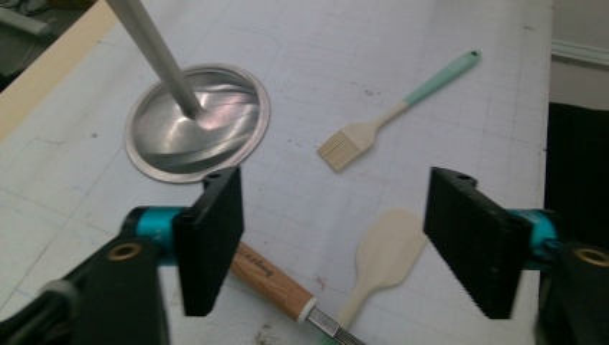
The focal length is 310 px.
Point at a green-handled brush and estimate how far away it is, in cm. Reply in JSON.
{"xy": [348, 144], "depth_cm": 28.2}
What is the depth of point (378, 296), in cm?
22.7
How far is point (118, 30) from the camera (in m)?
0.394
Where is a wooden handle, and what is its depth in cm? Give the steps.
Position in the image: (280, 289)
Opposite edges: (262, 294), (280, 270)
Size in the image = sqrt((280 - 262)^2 + (294 - 270)^2) = 30 px
True size: about 2.0 cm
Depth = focal length * true size / size in the image = 310 * 2.0 / 30 = 20.7 cm
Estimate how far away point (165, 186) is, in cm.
28.3
